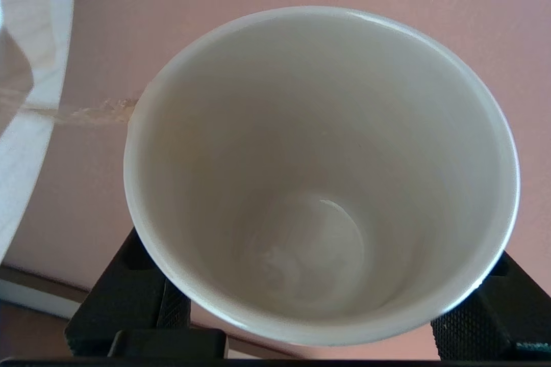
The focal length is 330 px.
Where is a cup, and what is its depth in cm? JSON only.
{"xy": [319, 168], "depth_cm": 12.6}
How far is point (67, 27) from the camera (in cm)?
20.7
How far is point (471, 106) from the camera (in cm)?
6.8
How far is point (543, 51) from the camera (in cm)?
21.3
